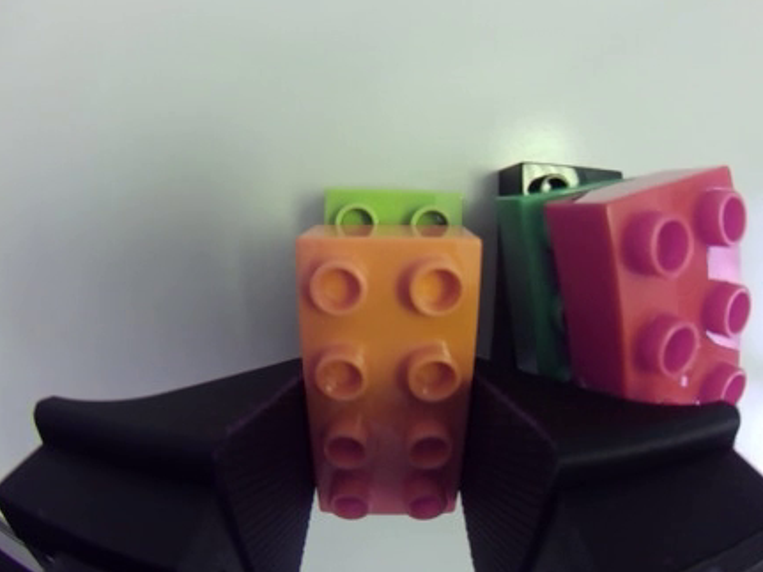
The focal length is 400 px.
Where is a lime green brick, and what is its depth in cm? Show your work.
Location: (395, 213)
Edges: (324, 207), (462, 207)
Apparent size = 462 - 324 = 138 px
Physical size: about 3.2 cm
Depth = focal length * physical size / apparent size = 400 * 3.2 / 138 = 9.3 cm
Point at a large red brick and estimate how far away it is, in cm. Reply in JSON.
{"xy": [648, 293], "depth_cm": 5.1}
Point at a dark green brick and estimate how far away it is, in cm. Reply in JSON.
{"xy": [524, 293], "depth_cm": 7.9}
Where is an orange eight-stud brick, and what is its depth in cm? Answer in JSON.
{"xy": [381, 372], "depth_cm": 7.7}
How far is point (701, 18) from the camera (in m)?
0.109
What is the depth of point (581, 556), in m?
0.030
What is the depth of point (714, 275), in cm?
5.2
